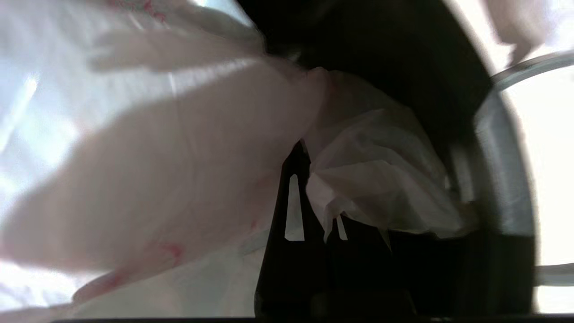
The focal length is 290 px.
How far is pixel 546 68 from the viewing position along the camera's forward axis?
252 mm

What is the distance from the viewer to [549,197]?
29.0 cm

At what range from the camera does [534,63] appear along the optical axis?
0.822ft
